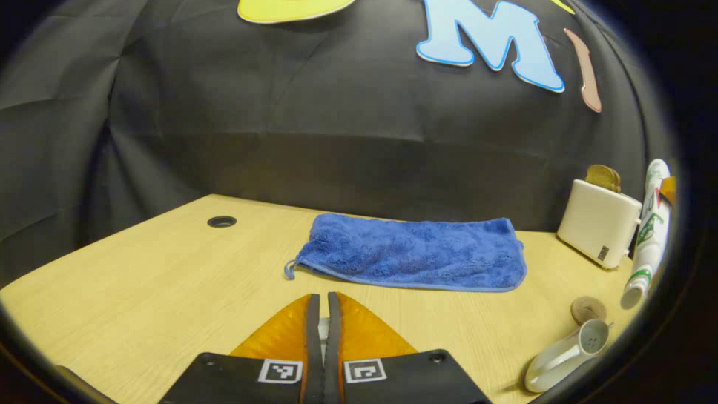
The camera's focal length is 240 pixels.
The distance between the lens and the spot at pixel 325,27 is 39.0 cm.
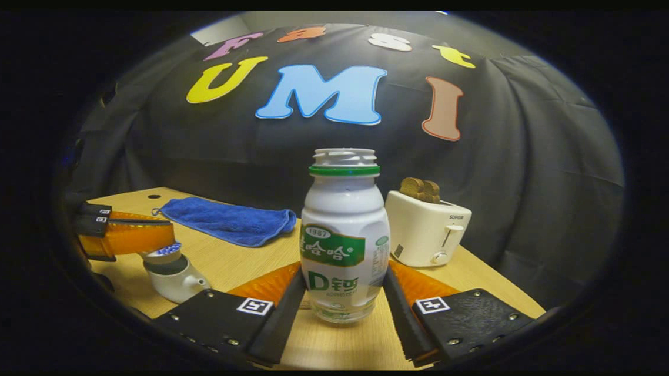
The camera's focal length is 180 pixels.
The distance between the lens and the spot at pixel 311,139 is 46.1 cm.
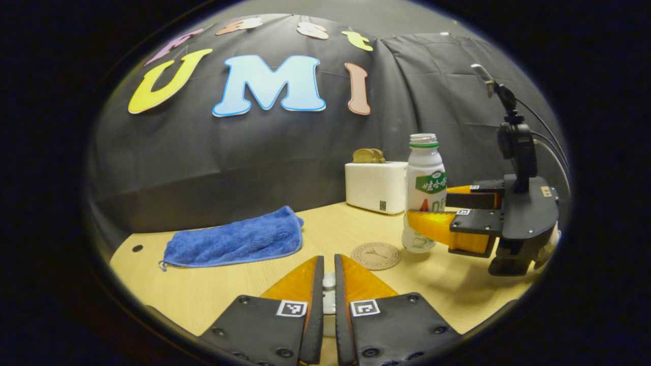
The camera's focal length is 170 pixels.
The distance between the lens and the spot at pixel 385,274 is 22.7 cm.
